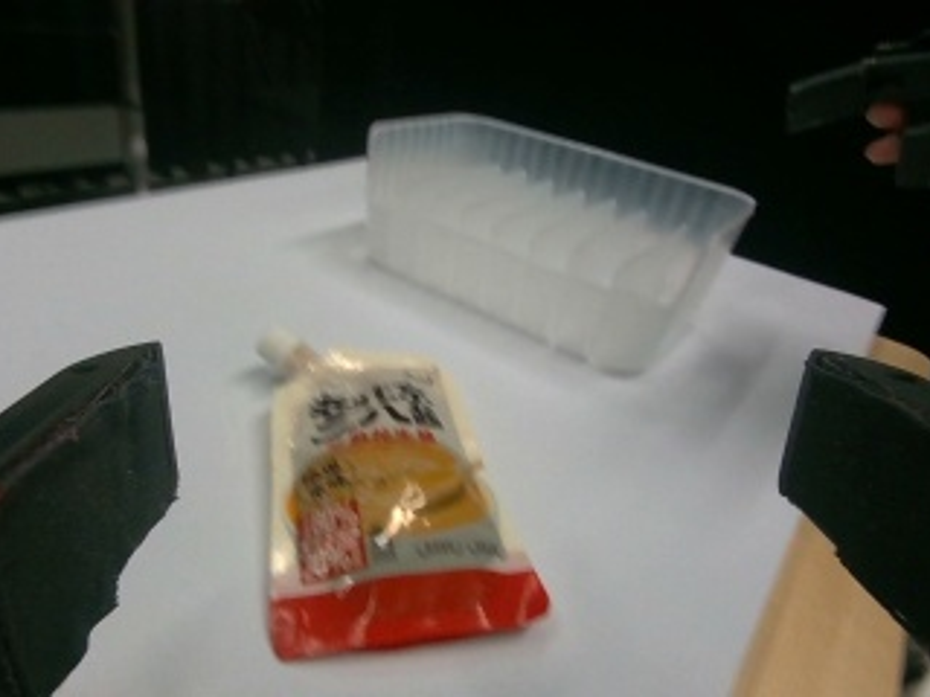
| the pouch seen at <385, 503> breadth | 0.087 metres |
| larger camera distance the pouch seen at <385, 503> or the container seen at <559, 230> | the container |
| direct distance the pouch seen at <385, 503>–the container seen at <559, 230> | 0.224 metres |
